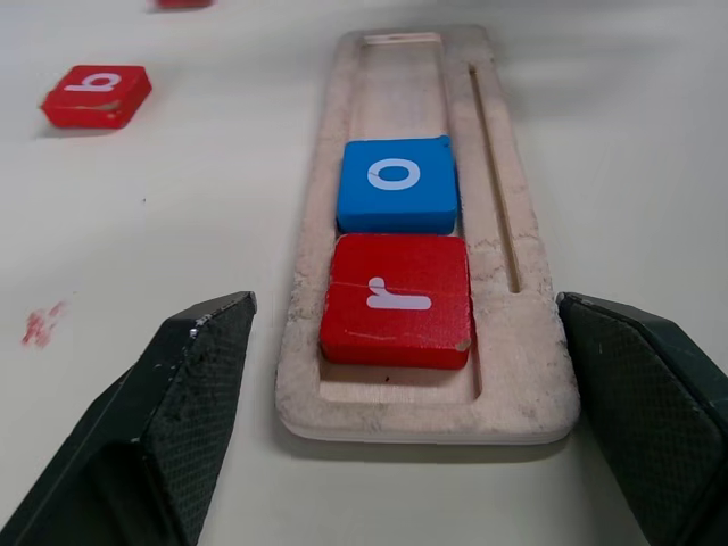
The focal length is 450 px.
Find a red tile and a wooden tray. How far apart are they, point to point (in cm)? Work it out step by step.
Red tile: pixel (398, 298), depth ≈ 8.8 cm
Wooden tray: pixel (407, 84), depth ≈ 14.9 cm
Offset across the image ≈ 6.9 cm
Depth offset = 14.9 − 8.8 = 6.1 cm
Distance = √(offset across the image² + depth offset²) = √(6.9² + 6.1²) = 9.2 cm
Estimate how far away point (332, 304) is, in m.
0.089
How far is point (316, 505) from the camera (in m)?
0.073
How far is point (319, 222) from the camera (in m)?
0.108
